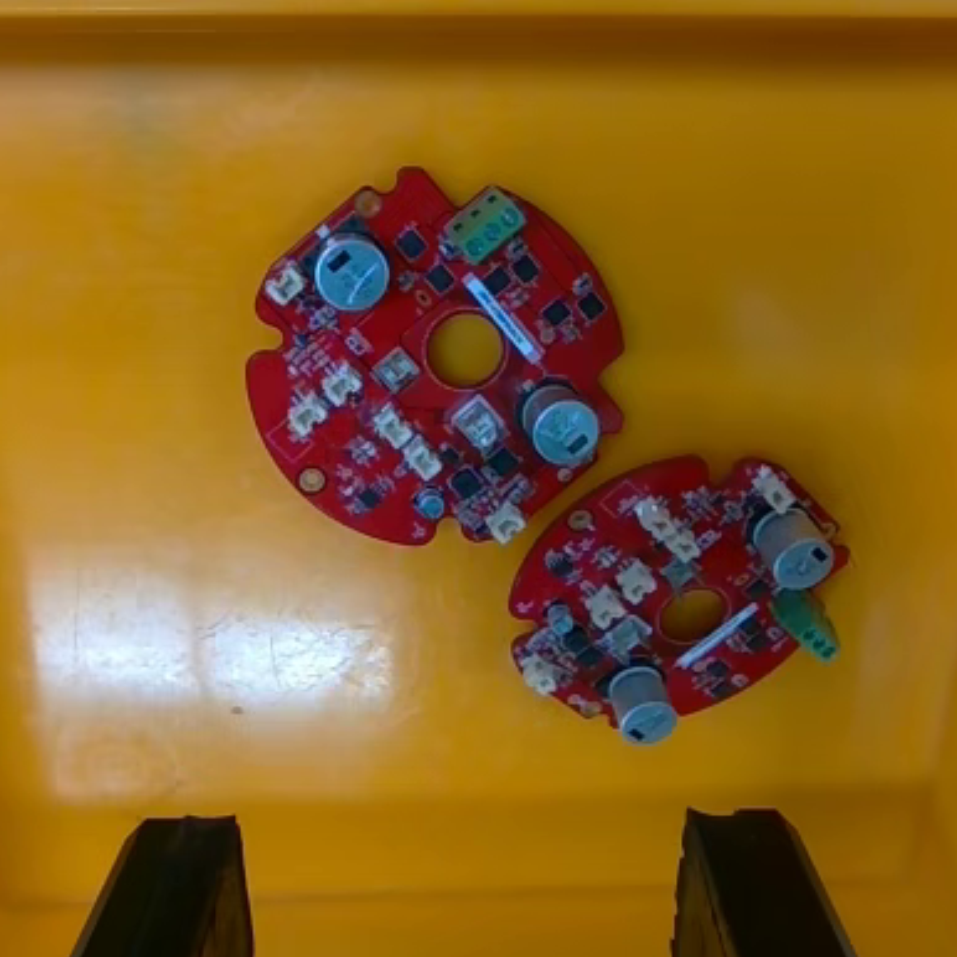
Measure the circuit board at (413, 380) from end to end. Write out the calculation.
True size ≈ 9.1 cm
Opposite edges: (301, 489), (565, 234)
Apparent size = √((565 - 301)² + (489 - 234)²) = 367 px
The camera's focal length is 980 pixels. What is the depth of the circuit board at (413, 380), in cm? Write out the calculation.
Distance = focal length × true size / apparent size = 980 × 9.1 / 367 = 24.3 cm
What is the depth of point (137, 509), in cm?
26.2
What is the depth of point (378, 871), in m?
0.313
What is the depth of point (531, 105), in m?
0.225
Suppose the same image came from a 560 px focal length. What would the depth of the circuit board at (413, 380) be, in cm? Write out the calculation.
Distance = focal length × true size / apparent size = 560 × 9.1 / 367 = 13.9 cm
